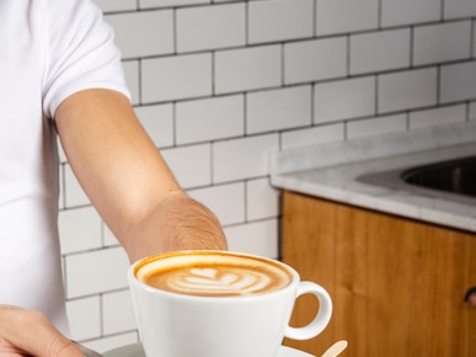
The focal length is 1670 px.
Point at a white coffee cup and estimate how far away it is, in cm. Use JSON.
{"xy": [217, 324], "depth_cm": 97.2}
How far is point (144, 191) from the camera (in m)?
1.298
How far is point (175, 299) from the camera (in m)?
0.971
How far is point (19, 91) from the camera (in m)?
1.348
